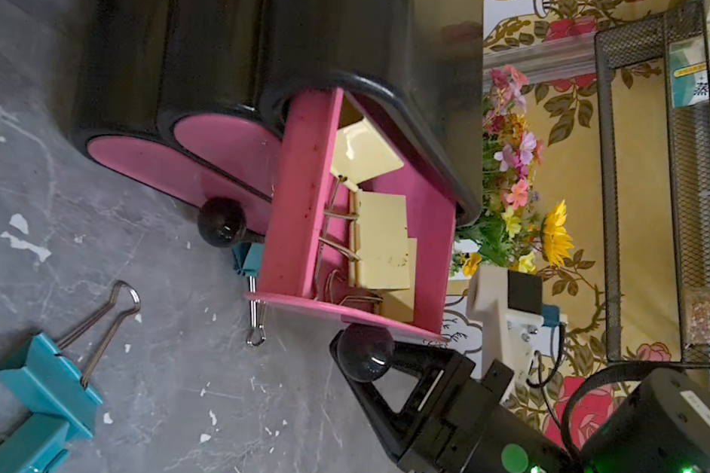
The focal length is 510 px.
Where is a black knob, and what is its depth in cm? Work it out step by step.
Location: (366, 342)
Edge pixels: (359, 381), (369, 324)
Apparent span = sqrt((369 - 359)^2 + (381 - 324)^2) = 58 px
Real span ≈ 3.0 cm
Distance from the camera = focal length * real span / apparent span = 510 * 3.0 / 58 = 26.4 cm
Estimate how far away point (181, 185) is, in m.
0.301
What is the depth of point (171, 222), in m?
0.328
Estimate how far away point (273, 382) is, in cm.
42.3
